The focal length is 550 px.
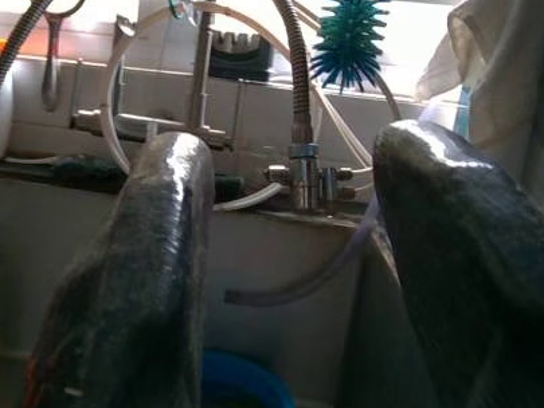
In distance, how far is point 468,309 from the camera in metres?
0.067

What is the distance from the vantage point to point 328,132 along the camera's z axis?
60.3cm

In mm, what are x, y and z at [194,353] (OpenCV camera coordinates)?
(-9, 17, 65)

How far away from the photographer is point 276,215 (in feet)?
1.880

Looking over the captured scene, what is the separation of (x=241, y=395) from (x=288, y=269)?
0.460ft

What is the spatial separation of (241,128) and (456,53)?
0.228 m

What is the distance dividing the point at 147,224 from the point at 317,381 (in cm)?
59.1

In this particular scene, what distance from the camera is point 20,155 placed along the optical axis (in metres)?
0.625

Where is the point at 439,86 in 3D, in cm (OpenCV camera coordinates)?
(17.3, -12.3, 57.2)

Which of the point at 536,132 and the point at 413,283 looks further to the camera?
the point at 536,132

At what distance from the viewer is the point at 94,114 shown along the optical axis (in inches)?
22.33

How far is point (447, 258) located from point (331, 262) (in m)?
0.515

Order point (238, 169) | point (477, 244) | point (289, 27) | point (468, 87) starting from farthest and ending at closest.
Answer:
point (238, 169) → point (468, 87) → point (289, 27) → point (477, 244)

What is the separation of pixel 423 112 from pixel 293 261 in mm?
210

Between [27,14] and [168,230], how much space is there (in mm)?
446

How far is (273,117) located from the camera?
1.955ft

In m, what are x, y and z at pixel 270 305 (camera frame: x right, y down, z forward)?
(-0.003, 0.108, 0.600)

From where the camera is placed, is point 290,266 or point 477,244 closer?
point 477,244

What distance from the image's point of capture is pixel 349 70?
42.8cm

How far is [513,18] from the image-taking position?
44.4 cm

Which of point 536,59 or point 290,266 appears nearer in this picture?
point 536,59

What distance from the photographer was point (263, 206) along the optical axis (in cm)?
58.1

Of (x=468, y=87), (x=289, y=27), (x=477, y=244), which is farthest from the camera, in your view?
(x=468, y=87)
